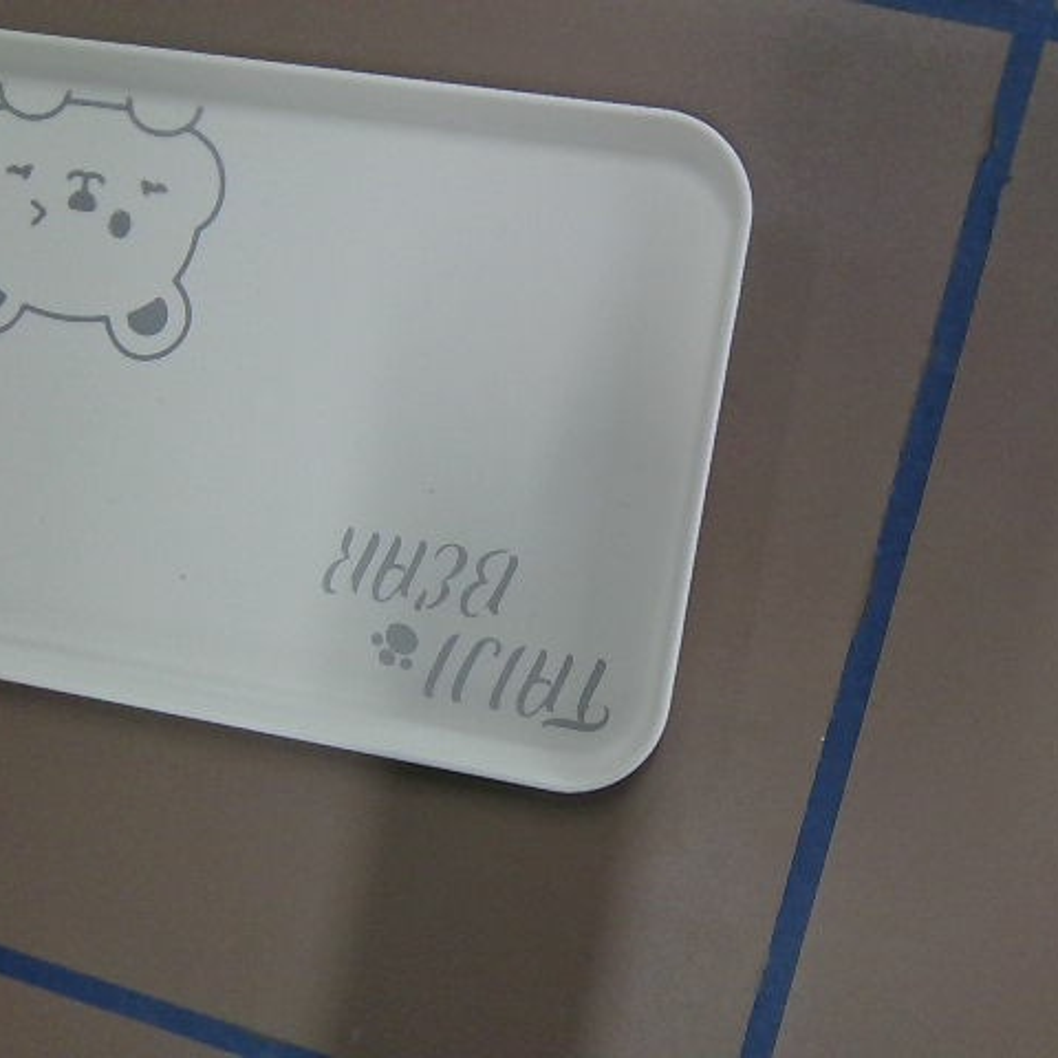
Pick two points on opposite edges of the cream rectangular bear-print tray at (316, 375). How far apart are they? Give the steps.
Physical size ≈ 22.6 cm
Edge pixels: (256, 728), (336, 72)
Size in pixels = √((336 - 256)² + (728 - 72)²) = 661 px
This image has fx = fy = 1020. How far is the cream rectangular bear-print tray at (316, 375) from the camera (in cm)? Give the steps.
Depth = focal length · physical size / size in pixels = 1020 · 22.6 / 661 = 34.9 cm
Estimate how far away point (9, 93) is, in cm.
36.3
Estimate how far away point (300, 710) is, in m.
0.35
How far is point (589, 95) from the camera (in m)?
0.34
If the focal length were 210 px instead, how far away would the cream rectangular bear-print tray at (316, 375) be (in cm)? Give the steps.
Depth = focal length · physical size / size in pixels = 210 · 22.6 / 661 = 7.2 cm
